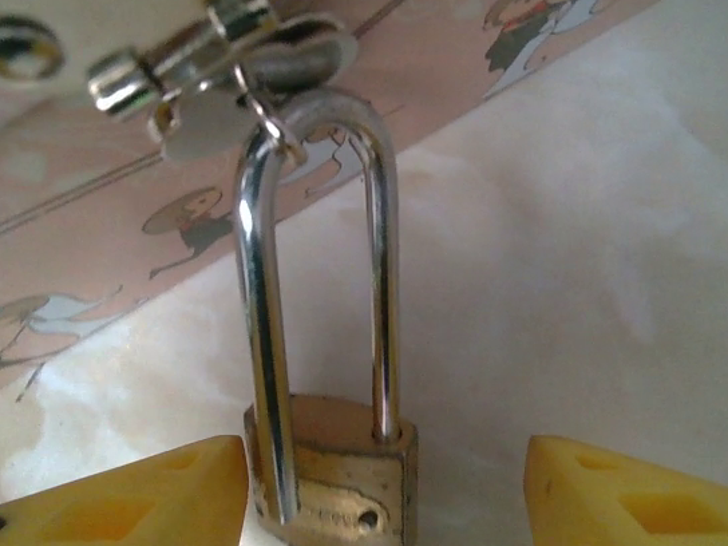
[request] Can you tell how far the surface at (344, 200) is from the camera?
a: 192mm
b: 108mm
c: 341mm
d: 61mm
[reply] b: 108mm
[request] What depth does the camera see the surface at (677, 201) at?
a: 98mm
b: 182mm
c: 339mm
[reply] a: 98mm
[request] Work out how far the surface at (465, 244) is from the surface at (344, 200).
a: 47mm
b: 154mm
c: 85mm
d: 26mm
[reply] d: 26mm
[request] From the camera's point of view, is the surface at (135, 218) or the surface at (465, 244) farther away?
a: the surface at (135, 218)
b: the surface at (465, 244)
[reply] b: the surface at (465, 244)
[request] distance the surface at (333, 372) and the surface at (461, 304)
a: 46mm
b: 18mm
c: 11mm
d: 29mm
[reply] d: 29mm
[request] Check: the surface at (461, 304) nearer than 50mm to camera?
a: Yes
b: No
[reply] b: No
